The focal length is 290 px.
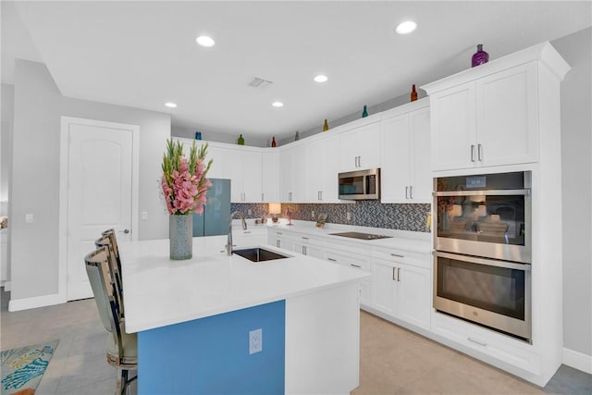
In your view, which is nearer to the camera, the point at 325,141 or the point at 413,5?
the point at 413,5

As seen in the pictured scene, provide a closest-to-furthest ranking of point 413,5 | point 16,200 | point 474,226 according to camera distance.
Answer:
1. point 413,5
2. point 474,226
3. point 16,200

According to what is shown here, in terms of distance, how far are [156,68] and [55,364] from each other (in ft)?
9.32

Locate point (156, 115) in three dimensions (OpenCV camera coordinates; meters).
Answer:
(-2.12, -1.25, 4.39)

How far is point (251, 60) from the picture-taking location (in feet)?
9.21

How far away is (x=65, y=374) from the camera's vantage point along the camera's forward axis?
7.39 ft

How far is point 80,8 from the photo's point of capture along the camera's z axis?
2.08 m

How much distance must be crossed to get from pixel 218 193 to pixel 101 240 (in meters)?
3.19

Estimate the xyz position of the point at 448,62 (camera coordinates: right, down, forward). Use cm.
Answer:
(147, -131, 279)

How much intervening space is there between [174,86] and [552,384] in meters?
4.52

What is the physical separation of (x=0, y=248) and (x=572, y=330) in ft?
22.6

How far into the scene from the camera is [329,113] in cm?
447

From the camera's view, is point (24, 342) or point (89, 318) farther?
point (89, 318)

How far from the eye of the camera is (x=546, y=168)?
214cm

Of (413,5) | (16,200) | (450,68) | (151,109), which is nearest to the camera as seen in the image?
(413,5)

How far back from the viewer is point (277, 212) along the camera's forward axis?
6250mm

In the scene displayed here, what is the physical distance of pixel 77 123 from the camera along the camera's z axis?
3875 millimetres

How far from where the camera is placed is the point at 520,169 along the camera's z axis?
215 centimetres

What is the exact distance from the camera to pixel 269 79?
127 inches

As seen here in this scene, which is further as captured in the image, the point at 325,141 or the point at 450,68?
the point at 325,141

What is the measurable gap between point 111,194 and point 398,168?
3904mm

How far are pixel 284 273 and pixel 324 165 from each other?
10.1ft

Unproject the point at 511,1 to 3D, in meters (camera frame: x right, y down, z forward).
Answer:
(1.46, -1.34, 1.96)
